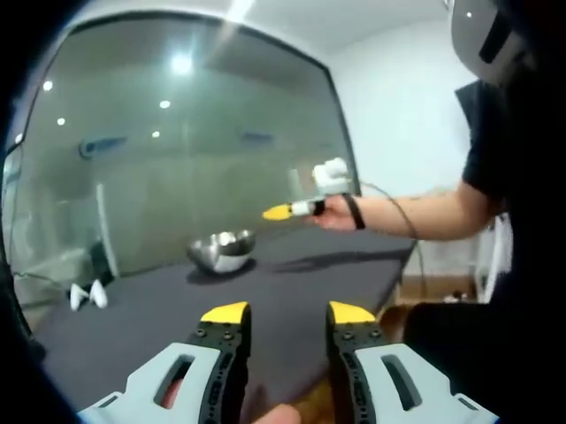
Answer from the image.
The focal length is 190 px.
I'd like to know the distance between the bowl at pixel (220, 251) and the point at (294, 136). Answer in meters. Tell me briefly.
Straight line: 0.983 m.
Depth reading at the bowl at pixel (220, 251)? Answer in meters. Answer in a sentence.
Its depth is about 0.393 m.
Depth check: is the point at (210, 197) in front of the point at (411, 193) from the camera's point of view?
yes
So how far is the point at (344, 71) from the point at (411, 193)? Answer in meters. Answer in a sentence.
It comes to 1.340 m.
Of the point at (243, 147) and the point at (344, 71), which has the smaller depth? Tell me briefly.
The point at (243, 147), it seems.
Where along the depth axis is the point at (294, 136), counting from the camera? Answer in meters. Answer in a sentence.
The camera is 1.153 m from the point at (294, 136).
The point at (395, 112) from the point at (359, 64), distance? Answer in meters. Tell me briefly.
About 0.633 m apart.
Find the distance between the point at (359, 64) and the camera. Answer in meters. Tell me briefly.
Close to 1.259 m.
